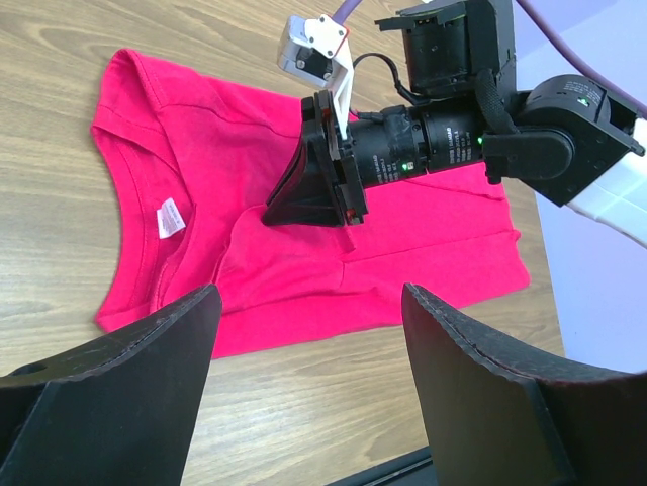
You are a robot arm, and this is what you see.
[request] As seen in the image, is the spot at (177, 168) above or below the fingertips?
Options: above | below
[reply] above
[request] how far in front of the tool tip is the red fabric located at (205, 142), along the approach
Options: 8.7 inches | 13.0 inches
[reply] 8.7 inches
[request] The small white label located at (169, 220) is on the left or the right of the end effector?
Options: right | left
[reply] left
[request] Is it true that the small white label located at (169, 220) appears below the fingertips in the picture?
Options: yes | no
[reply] no
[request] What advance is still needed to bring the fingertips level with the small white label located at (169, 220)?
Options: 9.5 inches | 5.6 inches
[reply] 5.6 inches
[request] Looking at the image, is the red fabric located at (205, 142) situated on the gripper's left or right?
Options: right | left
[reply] left
